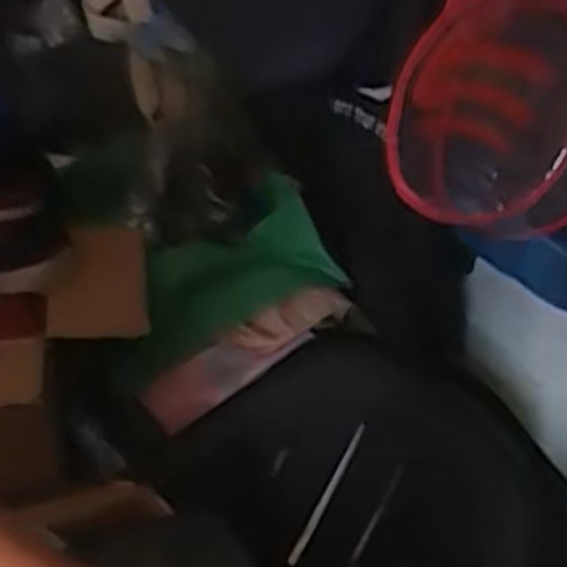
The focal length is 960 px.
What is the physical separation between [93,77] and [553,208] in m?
0.87

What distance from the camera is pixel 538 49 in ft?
2.59

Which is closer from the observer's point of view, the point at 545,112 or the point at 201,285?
the point at 545,112

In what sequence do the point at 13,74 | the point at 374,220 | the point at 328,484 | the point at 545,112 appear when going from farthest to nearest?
the point at 13,74 → the point at 374,220 → the point at 328,484 → the point at 545,112

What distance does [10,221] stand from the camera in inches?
42.40

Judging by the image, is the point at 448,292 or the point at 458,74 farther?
the point at 448,292

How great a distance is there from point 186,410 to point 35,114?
525 mm

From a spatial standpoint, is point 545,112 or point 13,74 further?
point 13,74

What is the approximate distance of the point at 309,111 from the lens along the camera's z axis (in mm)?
1267

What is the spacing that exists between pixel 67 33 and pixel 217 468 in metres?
0.69

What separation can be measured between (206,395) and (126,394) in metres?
0.11

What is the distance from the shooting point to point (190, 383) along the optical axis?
1172mm

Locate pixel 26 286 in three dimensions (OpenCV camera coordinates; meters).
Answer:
(-0.282, 0.005, 1.092)

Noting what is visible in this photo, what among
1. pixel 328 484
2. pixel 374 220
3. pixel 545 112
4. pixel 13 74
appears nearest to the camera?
pixel 545 112

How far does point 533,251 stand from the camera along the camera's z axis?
0.95 m

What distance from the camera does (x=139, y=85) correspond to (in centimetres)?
141.1

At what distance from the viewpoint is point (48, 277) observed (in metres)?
1.10

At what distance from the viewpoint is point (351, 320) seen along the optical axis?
1.22 m

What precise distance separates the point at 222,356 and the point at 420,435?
10.43 inches

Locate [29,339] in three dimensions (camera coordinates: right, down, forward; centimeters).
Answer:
(-27.6, 6.3, 107.3)

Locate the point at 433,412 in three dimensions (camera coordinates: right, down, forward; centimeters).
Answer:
(16.9, 14.5, 106.2)

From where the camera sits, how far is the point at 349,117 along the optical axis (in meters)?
1.19

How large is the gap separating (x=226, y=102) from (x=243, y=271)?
26.7 centimetres
